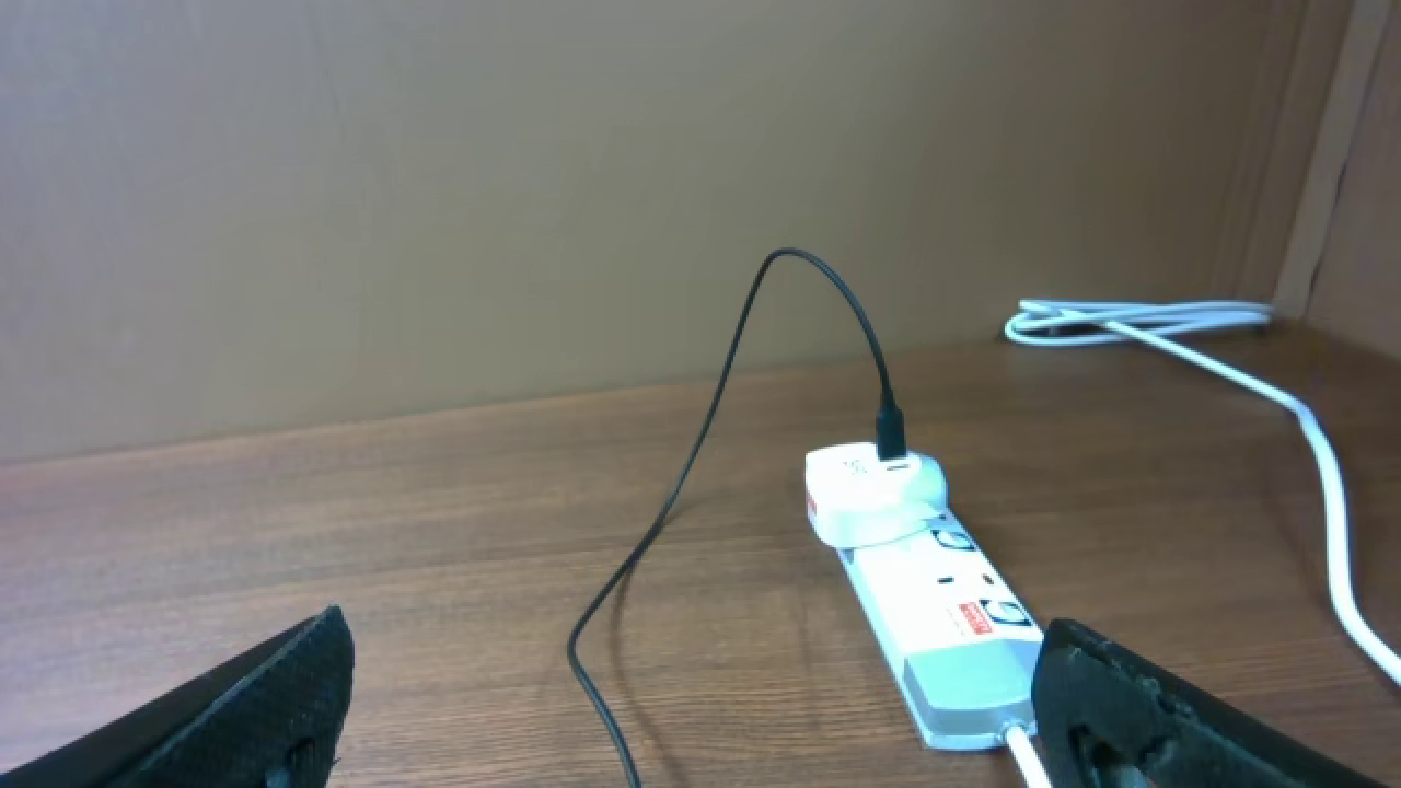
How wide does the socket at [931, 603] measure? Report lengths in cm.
Roughly 6.7 centimetres.

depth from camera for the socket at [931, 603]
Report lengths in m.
Maybe 0.321 metres.

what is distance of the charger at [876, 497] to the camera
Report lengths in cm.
Close to 35.3 centimetres.

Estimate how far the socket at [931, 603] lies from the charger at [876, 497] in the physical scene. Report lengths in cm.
Around 5.6 centimetres, point to point.

